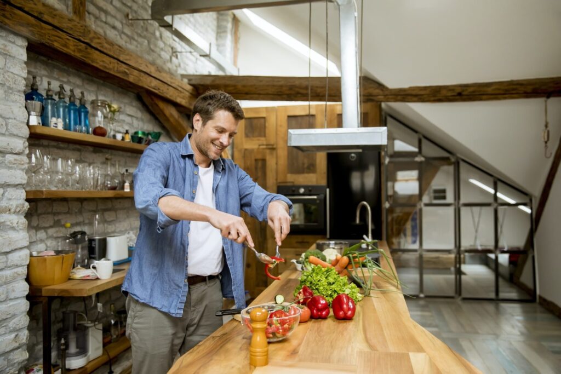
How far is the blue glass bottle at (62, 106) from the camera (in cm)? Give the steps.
Edges: (61, 84), (62, 129)
Physical span: about 32.7 cm
Span in pixels = sqrt((62 - 61)^2 + (129 - 84)^2) = 45 px
Focal length: about 430 px
Depth = focal length * physical span / span in pixels = 430 * 32.7 / 45 = 312.5 cm
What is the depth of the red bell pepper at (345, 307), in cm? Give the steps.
Edges: (343, 293), (343, 320)
Physical span: about 11.2 cm
Span in pixels = 320 - 293 = 27 px
Depth = focal length * physical span / span in pixels = 430 * 11.2 / 27 = 178.4 cm
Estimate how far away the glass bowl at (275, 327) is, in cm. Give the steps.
Edges: (241, 321), (299, 321)
Physical span: about 20.4 cm
Span in pixels = 299 - 241 = 58 px
Depth = focal length * physical span / span in pixels = 430 * 20.4 / 58 = 151.2 cm
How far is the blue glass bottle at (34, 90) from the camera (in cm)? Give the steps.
Edges: (34, 75), (34, 101)
Physical span: about 17.2 cm
Span in pixels = 101 - 75 = 26 px
Depth = focal length * physical span / span in pixels = 430 * 17.2 / 26 = 284.5 cm
